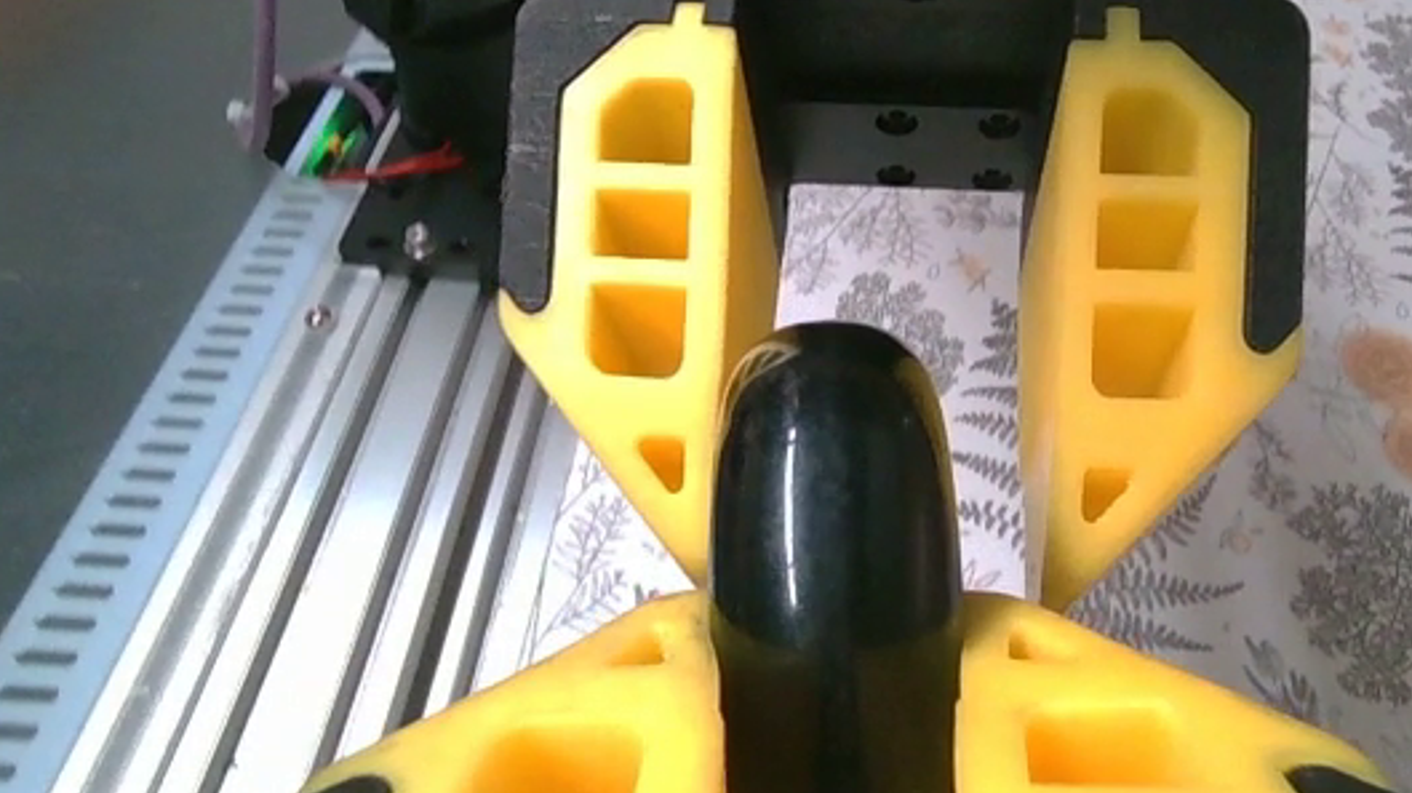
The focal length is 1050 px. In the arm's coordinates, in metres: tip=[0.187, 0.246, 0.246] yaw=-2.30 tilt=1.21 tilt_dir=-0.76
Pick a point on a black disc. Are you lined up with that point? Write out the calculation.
Black disc: at (828, 607)
Spot straight below the gripper: (835, 655)
Gap right in the image ~ -0.002 m
Gap up in the image ~ -0.005 m (measured in the arm's xy plane; from this camera angle, the point appears above the landing spot)
Image right, in the arm's axes = (cos(yaw), sin(yaw)) = (cos(-2.30), sin(-2.30)) = (-0.666, -0.746)
Image up, in the arm's axes = (-sin(yaw), cos(yaw)) = (0.746, -0.666)
Move = gap right * image right + gap up * image up = -0.002 * (-0.666, -0.746) + (-0.005) * (0.746, -0.666) = (-0.002, 0.005) m
Goal = tip + move = (0.187, 0.246) + (-0.002, 0.005) = (0.185, 0.251) m
Length of the move = sqrt((-0.002)**2 + 0.005**2) = 0.005 m
Lined up (within 0.02 m)? 0.005 < 0.02, so yes
